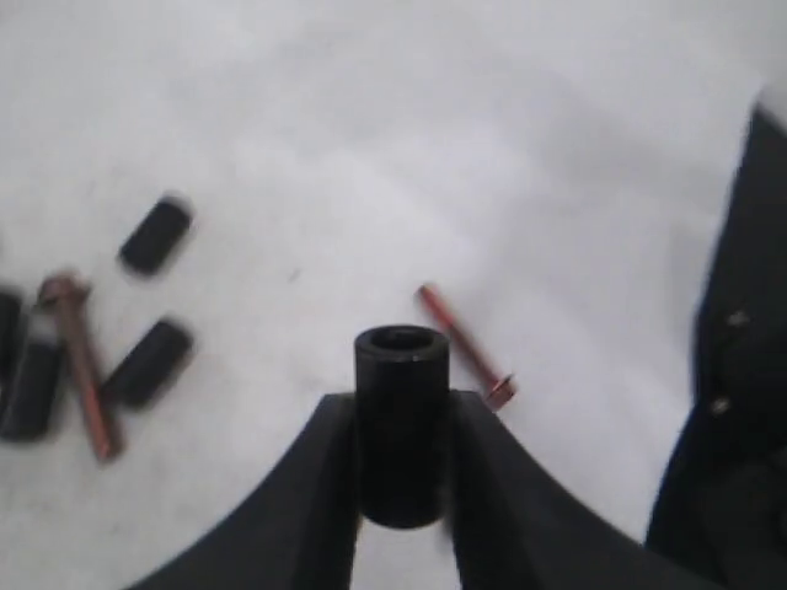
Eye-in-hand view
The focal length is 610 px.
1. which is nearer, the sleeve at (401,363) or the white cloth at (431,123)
sleeve
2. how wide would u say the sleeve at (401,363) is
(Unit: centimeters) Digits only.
1.5
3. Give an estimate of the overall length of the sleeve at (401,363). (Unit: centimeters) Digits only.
3.6
